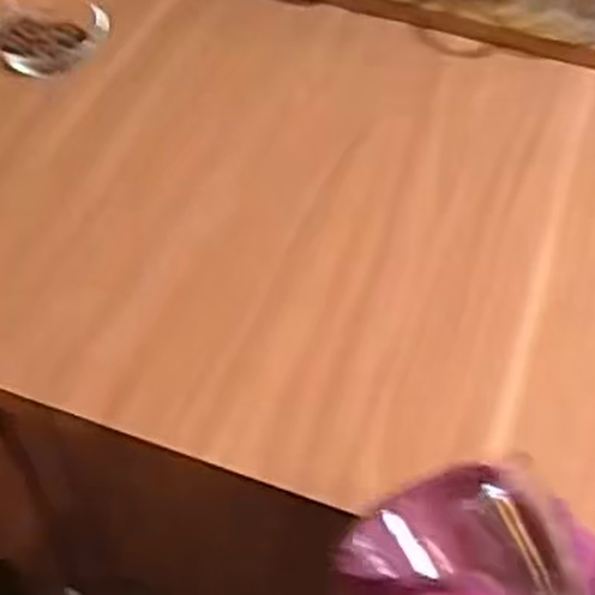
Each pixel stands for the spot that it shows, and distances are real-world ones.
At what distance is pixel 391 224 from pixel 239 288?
12.9 centimetres

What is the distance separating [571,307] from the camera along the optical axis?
651mm

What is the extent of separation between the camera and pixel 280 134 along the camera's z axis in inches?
29.62

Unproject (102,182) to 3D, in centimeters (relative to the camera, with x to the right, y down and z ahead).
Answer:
(-15.2, -9.0, 71.7)

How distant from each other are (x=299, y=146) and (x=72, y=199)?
184mm

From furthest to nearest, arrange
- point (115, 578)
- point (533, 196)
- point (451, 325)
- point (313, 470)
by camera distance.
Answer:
point (115, 578) > point (533, 196) > point (451, 325) > point (313, 470)

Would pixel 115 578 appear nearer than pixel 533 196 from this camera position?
No

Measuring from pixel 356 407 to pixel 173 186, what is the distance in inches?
9.43

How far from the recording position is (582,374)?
2.023 ft

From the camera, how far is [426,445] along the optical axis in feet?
1.921

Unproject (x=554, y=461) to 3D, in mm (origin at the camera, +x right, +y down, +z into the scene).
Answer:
(165, 105, 585)

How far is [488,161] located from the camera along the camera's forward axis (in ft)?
2.421

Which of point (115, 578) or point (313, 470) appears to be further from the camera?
point (115, 578)

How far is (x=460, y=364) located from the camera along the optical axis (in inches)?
24.59

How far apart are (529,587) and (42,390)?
1.154 ft

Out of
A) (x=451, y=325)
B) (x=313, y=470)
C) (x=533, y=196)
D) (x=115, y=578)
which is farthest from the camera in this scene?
(x=115, y=578)

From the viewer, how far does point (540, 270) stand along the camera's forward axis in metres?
0.673

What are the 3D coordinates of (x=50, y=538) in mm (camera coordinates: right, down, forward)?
(-242, 236, 935)

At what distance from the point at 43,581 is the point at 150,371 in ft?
1.355

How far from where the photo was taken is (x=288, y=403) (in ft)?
1.995

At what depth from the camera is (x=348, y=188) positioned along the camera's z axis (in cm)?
71.9

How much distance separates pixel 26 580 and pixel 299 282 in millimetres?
464

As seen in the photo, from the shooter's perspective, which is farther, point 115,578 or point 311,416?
point 115,578
